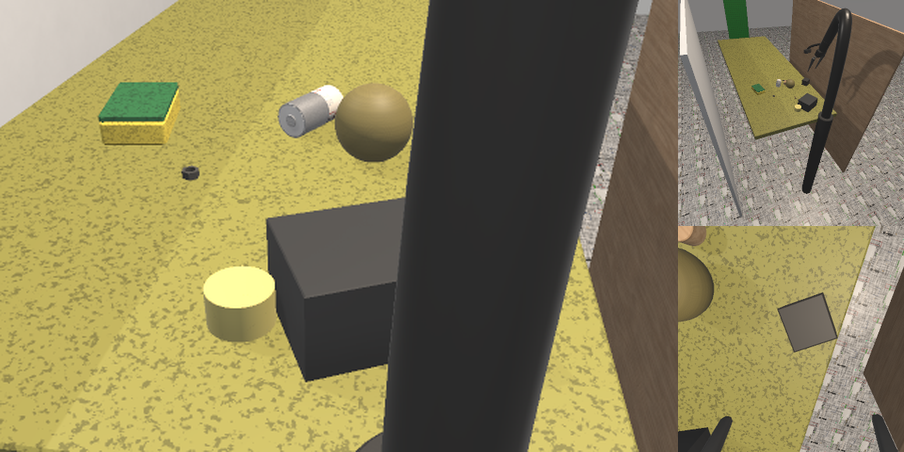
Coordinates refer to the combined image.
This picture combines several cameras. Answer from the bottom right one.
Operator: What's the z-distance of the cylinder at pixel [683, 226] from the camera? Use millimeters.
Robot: 200
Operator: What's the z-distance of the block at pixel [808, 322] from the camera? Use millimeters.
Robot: 181
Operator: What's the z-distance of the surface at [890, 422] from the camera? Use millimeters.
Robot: 684
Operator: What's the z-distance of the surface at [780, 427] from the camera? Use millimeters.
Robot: 261
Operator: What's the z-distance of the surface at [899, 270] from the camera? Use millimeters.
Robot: 999
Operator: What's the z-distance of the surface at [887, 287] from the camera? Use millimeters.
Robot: 1030
